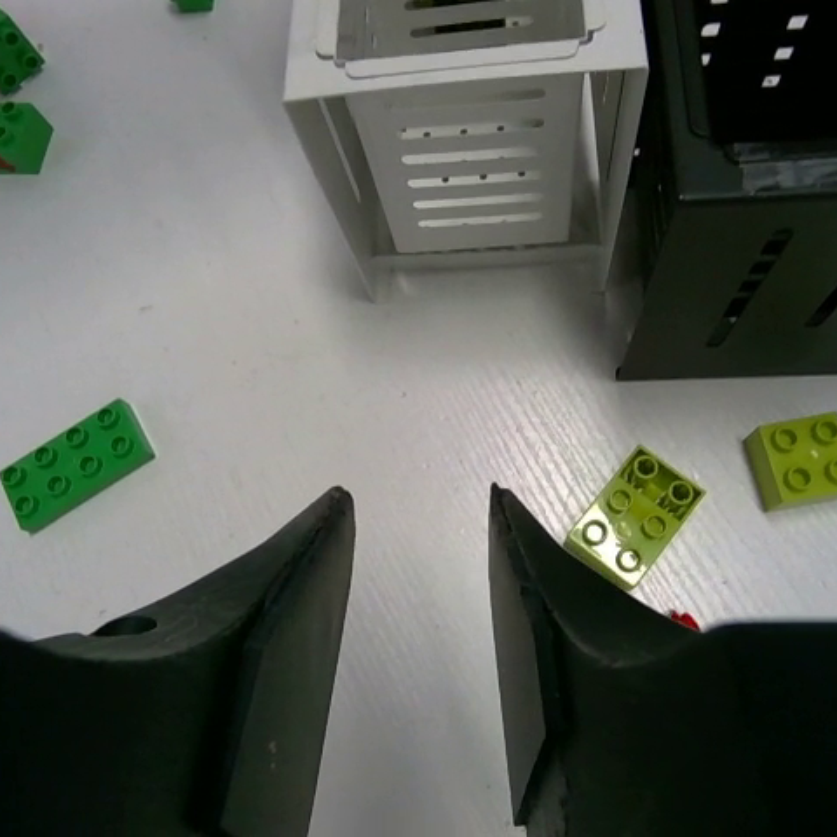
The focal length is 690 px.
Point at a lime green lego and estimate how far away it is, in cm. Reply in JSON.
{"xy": [802, 461], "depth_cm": 26.3}
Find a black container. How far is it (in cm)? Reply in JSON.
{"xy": [815, 218], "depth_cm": 18.3}
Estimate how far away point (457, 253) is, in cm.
30.8
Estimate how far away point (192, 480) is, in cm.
30.6
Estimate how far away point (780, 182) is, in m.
0.176
